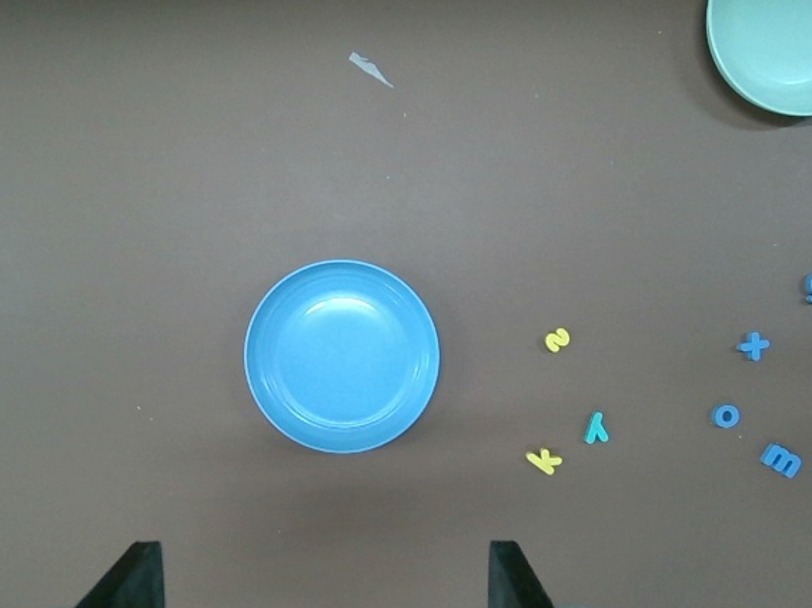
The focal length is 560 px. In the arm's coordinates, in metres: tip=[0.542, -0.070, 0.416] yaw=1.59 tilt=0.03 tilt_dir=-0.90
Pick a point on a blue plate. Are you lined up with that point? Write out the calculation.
Blue plate: pixel (340, 346)
Where the gripper would land: (363, 360)
Offset right in the image ≈ -0.025 m
Offset up in the image ≈ 0.015 m
Image right, in the arm's axes = (cos(yaw), sin(yaw)) = (cos(1.59), sin(1.59)) = (-0.019, 1.000)
Image up, in the arm's axes = (-sin(yaw), cos(yaw)) = (-1.000, -0.019)
Move = offset right × image right + offset up × image up = -0.025 × (-0.019, 1.000) + 0.015 × (-1.000, -0.019) = (-0.015, -0.025) m
Target = tip + move = (0.542, -0.070) + (-0.015, -0.025) = (0.527, -0.095) m
Length of the move = √((-0.015)² + (-0.025)²) = 0.029 m
Lined up (within 0.02 m)? 0.029 ≥ 0.02, so no
